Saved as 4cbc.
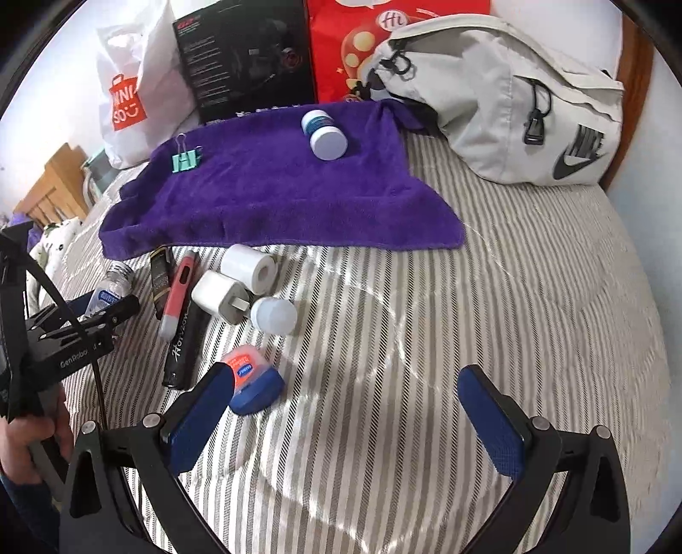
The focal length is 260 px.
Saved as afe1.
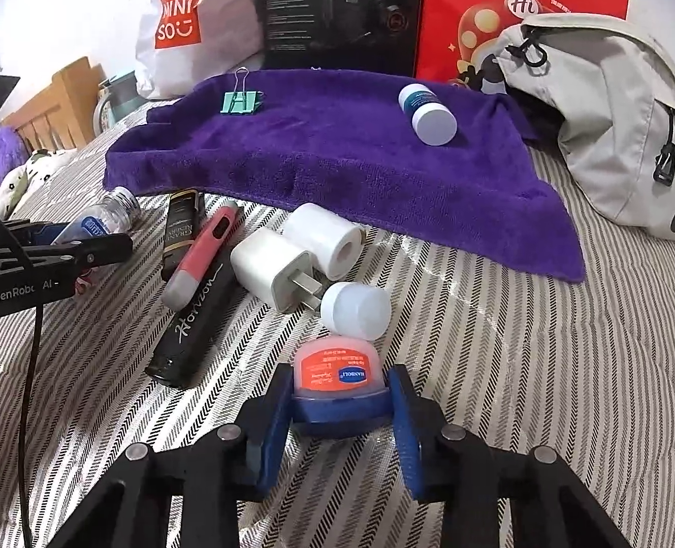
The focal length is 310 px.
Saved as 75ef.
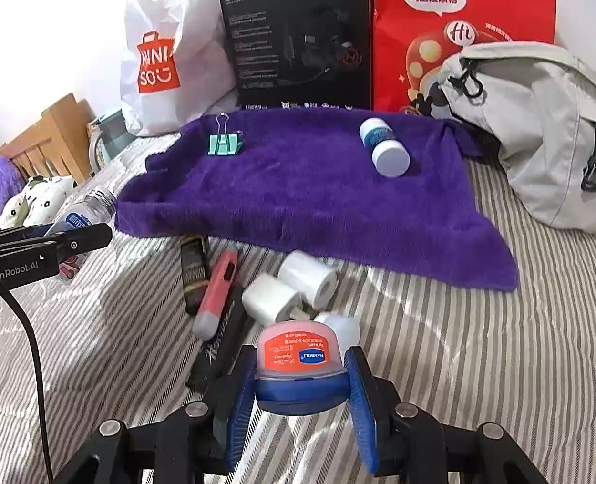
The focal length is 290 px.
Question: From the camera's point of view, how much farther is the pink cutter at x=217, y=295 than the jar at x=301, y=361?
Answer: 0.088 m

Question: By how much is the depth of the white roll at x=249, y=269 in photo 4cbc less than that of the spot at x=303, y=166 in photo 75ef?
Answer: 0.149 m

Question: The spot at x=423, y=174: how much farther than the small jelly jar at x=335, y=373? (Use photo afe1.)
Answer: 0.046 m

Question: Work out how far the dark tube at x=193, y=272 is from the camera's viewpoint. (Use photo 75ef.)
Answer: 0.218 m

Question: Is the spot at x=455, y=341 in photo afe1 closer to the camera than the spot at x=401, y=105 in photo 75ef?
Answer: yes

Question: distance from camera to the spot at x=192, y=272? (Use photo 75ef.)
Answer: 0.219 m

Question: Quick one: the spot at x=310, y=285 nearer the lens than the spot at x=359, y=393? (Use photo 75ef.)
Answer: no

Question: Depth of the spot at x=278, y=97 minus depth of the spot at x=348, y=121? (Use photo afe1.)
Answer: 0.046 m

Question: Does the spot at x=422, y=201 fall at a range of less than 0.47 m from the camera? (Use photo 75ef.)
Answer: yes

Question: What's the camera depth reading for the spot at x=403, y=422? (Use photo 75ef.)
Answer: 0.063 m

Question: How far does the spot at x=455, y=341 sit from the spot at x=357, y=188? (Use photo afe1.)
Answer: 0.093 m

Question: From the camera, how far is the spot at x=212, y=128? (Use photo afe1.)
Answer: 0.276 m

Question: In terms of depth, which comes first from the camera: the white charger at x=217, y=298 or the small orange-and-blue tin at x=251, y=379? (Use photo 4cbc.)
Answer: the small orange-and-blue tin

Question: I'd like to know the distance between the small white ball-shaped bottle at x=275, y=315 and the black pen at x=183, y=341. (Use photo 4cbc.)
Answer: 0.075 m

